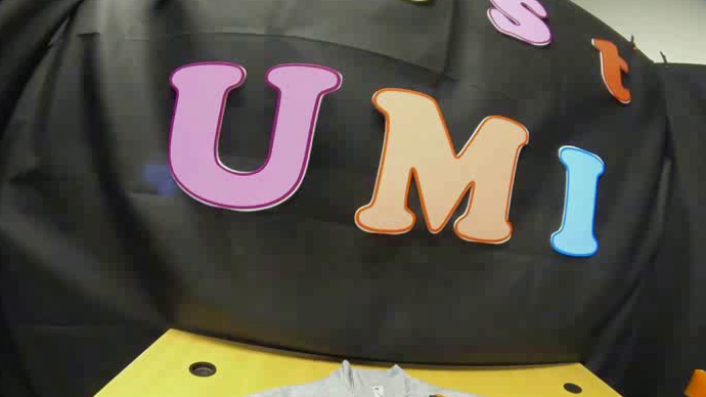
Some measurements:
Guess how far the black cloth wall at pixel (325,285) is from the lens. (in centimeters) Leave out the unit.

57.9

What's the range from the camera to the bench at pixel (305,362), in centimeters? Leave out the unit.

55.6

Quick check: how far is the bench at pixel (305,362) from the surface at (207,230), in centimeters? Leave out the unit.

34.7

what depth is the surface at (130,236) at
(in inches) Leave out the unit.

21.2

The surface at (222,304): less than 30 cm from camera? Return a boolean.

False

